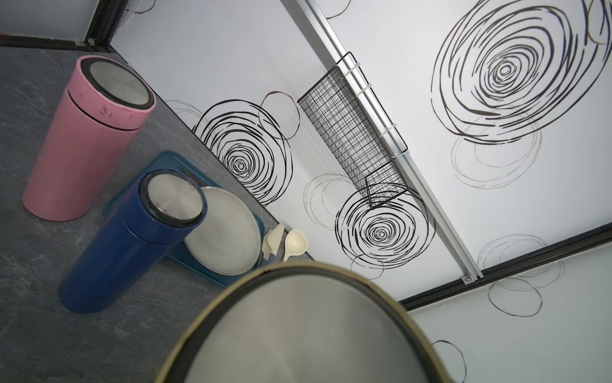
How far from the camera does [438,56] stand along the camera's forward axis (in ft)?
1.583

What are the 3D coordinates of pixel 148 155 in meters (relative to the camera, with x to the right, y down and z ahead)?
(-0.330, -0.076, 0.453)

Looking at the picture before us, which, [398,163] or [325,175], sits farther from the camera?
[325,175]

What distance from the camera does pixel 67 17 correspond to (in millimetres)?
454

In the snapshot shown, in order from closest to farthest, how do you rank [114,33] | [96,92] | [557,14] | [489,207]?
[96,92] < [557,14] < [114,33] < [489,207]

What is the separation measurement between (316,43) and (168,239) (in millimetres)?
505

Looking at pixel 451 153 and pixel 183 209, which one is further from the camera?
pixel 451 153

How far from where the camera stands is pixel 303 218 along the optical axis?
73.0 centimetres

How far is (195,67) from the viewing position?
0.562 m

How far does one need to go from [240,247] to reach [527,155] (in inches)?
29.56

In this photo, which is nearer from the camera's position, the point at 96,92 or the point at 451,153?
the point at 96,92

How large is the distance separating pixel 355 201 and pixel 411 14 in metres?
0.448

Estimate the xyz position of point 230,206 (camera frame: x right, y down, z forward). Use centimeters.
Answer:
(-18.6, 2.9, 54.2)

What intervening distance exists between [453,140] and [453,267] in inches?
16.60

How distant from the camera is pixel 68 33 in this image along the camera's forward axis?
0.479 meters

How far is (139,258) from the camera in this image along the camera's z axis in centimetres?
20.7

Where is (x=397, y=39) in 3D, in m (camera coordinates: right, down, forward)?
(0.211, -0.323, 0.479)

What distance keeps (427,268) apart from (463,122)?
1.535 feet

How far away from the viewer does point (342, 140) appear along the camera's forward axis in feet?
1.917

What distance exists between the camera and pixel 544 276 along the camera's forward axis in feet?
2.051

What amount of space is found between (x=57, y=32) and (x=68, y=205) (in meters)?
0.446

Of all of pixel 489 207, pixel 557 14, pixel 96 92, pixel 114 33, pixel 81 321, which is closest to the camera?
pixel 96 92

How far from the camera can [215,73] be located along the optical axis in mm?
563
